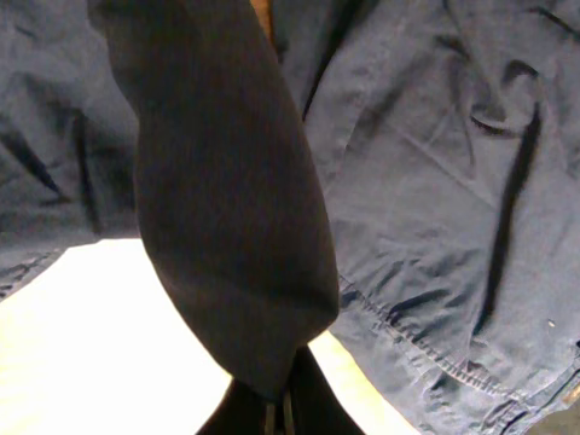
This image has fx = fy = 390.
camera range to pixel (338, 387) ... 292 millimeters.
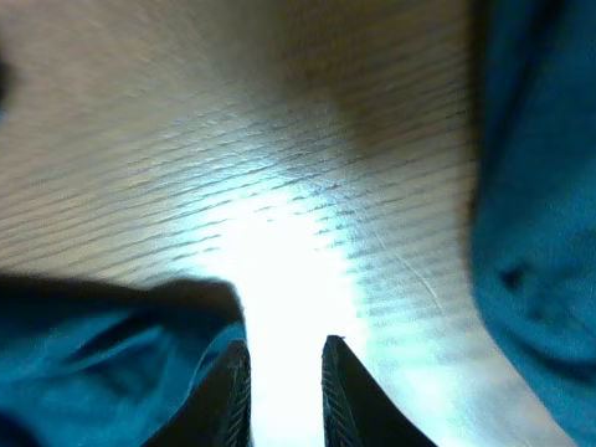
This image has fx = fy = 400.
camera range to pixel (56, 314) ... 153 millimeters.
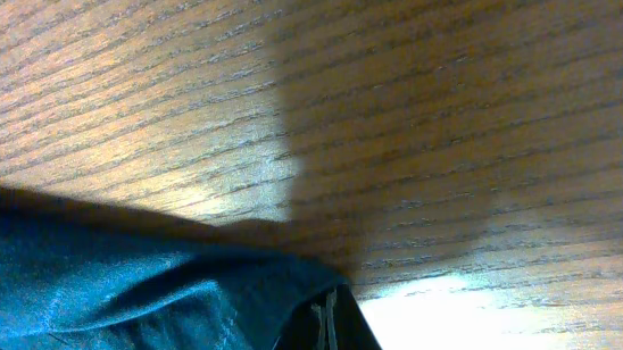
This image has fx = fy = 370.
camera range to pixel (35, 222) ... 112 millimeters.
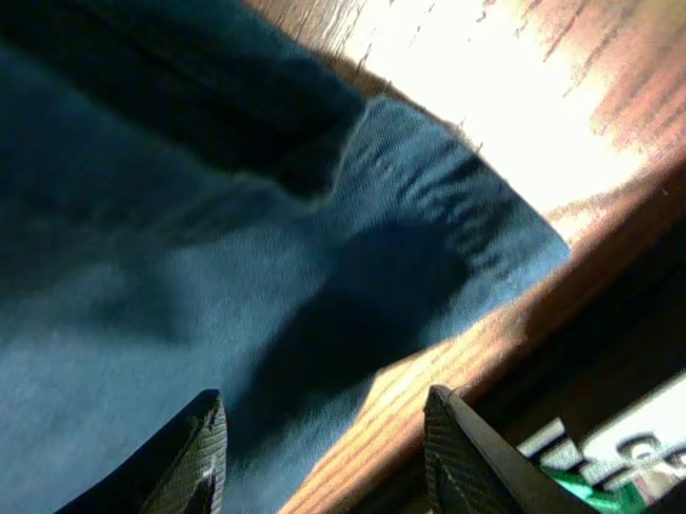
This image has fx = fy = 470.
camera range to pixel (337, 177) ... 80 millimeters.
